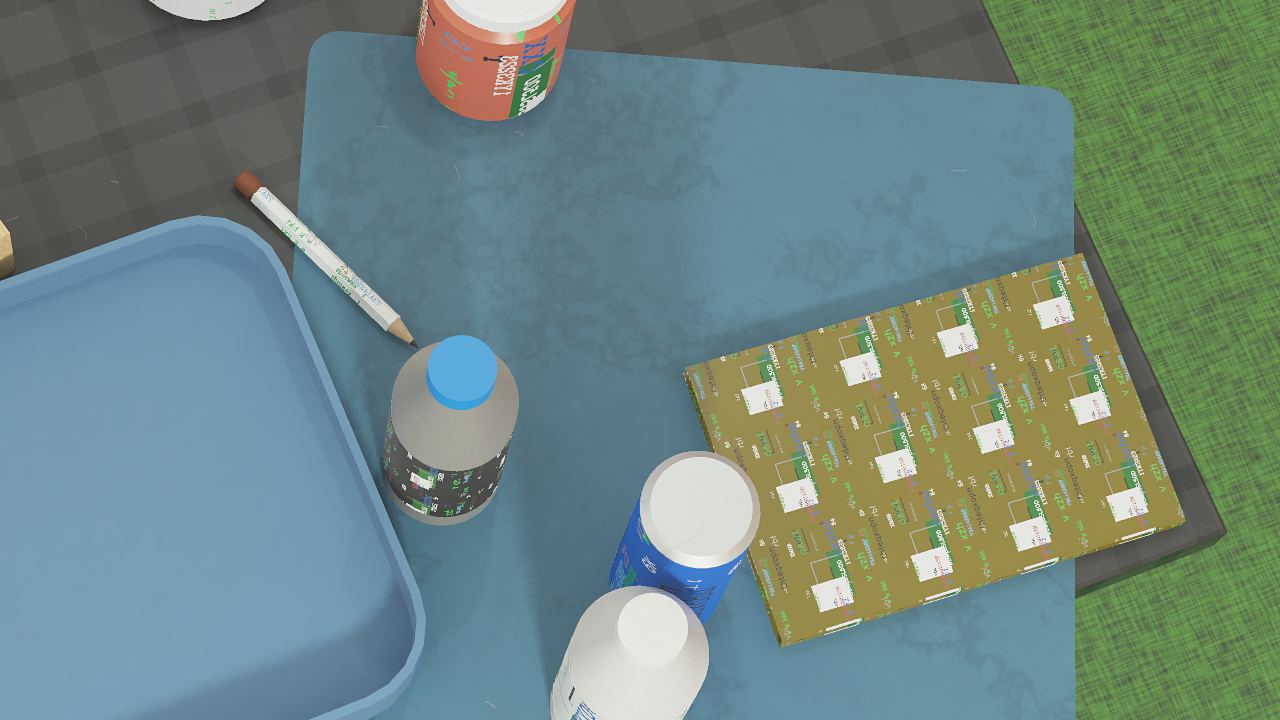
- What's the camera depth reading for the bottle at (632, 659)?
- 4.9 ft
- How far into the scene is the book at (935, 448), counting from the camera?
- 5.5 ft
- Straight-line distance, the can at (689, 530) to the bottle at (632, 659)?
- 0.2 ft
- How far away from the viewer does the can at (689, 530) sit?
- 5.0 ft
